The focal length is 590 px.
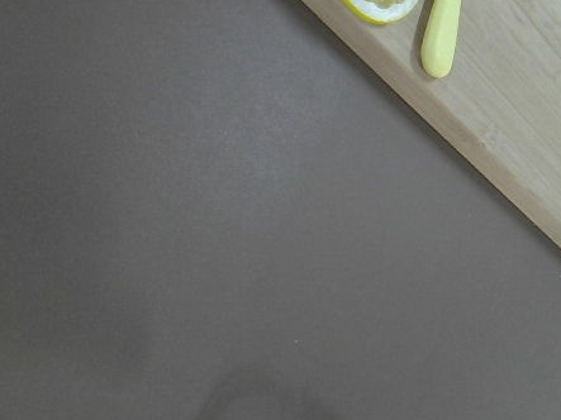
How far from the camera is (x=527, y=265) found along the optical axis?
14.85 inches

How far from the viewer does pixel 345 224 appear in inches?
11.39

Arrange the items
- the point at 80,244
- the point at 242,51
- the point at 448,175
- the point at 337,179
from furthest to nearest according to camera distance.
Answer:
the point at 448,175 > the point at 337,179 > the point at 242,51 > the point at 80,244

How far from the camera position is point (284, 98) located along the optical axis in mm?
278

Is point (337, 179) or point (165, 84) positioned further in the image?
point (337, 179)

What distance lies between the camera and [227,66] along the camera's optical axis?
0.262 meters

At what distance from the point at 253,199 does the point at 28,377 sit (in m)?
0.115

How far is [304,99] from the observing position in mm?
285

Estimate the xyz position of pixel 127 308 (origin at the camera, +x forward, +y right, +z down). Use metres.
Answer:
(0.219, -0.057, 0.037)

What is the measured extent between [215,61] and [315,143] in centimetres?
6.1

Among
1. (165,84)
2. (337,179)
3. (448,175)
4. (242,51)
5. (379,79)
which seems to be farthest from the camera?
(448,175)

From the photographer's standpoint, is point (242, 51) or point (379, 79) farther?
point (379, 79)

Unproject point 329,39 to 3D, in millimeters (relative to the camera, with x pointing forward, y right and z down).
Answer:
(301, 25, -85)

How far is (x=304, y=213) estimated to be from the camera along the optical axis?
0.903ft

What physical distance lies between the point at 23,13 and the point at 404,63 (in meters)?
0.180

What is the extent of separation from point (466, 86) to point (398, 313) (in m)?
0.134

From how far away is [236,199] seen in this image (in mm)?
254

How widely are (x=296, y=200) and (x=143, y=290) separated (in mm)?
85

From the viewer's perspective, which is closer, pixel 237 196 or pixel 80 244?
pixel 80 244

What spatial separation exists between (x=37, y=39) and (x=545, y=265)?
1.084 feet

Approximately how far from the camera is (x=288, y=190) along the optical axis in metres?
0.272

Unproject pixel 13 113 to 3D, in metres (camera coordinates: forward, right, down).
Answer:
(0.206, -0.092, -0.033)

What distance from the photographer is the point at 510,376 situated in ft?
1.154
